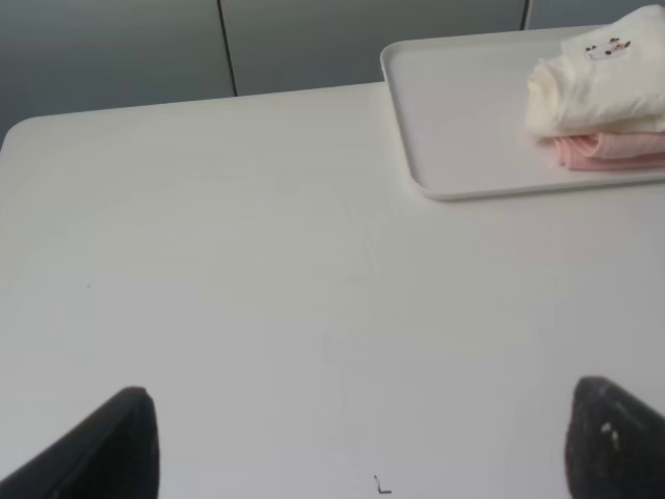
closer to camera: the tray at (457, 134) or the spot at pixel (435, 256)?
the spot at pixel (435, 256)
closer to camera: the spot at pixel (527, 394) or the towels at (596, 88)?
the spot at pixel (527, 394)
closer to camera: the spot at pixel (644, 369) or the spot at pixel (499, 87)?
the spot at pixel (644, 369)
